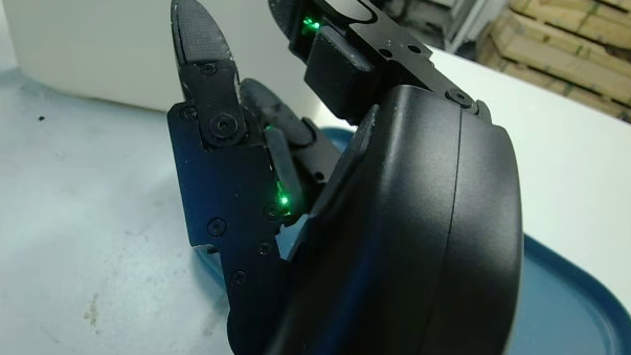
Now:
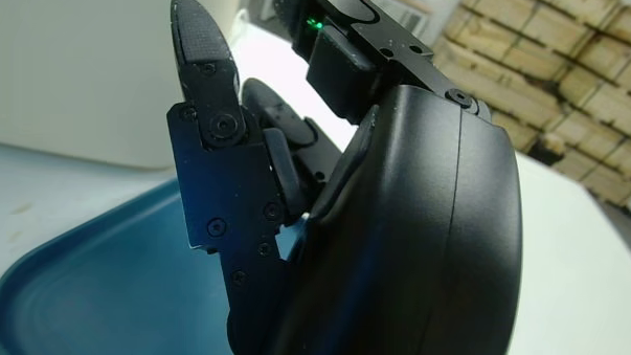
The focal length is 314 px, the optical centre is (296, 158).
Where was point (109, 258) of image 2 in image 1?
hidden
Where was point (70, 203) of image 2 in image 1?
hidden
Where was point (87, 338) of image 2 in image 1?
hidden
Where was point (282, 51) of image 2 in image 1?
hidden
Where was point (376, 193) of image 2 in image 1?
on the gripper
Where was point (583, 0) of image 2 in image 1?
out of view
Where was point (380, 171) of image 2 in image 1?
on the gripper
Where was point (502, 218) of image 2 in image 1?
on the gripper
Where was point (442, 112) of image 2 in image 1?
on the gripper
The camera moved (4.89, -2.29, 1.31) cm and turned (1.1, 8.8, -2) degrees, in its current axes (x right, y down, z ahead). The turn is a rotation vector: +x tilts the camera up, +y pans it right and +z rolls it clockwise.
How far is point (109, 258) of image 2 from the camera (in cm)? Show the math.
Match in image 1: hidden, so can't triangulate
Estimated depth: about 17.3 cm
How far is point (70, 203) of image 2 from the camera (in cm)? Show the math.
Match in image 1: hidden, so can't triangulate
Estimated depth: about 19.2 cm
